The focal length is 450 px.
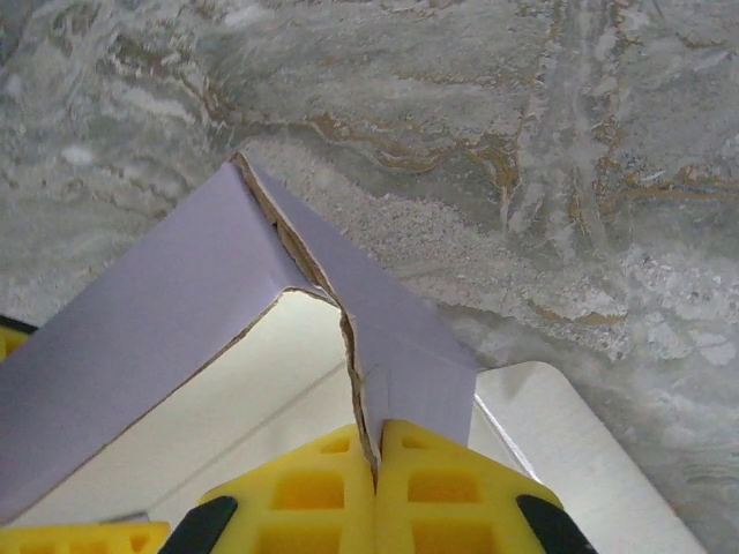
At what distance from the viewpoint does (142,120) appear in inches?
12.10

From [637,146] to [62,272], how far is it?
0.349 m

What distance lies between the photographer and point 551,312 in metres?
0.200

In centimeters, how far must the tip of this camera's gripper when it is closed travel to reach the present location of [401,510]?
3.4

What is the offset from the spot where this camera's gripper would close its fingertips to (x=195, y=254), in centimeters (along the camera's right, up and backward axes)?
(-3.8, 4.0, -0.1)

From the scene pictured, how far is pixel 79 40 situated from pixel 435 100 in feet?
0.975

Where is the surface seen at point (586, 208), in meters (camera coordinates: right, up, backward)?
(0.098, 0.031, -0.204)

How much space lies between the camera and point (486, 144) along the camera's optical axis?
225mm

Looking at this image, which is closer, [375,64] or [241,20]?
[375,64]

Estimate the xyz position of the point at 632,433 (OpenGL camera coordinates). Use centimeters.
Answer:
(10.6, -6.3, -18.1)

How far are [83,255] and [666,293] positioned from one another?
337 mm

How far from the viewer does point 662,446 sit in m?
0.177

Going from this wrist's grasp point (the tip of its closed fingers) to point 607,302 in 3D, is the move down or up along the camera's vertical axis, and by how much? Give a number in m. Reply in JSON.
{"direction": "up", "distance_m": 0.024}

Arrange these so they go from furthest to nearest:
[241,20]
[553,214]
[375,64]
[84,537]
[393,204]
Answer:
[241,20] → [375,64] → [393,204] → [553,214] → [84,537]

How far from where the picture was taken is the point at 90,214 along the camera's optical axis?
0.306 meters

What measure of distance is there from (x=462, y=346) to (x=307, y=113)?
16.1cm

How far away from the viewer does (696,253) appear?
18.6 centimetres

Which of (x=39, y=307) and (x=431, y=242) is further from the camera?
(x=39, y=307)

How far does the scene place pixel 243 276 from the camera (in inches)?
3.44

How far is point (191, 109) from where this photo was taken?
295 mm

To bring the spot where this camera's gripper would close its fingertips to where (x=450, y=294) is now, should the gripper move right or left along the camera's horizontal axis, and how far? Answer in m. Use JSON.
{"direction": "right", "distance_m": 0.037}

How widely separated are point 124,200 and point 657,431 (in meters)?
0.324

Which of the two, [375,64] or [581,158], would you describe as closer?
[581,158]

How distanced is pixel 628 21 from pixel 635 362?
162 mm

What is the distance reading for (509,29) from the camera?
9.19 inches

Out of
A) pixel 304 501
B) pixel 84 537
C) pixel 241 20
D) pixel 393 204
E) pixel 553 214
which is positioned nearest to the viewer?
pixel 304 501

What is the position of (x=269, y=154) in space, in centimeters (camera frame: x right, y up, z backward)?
(-6.0, 7.3, -26.7)
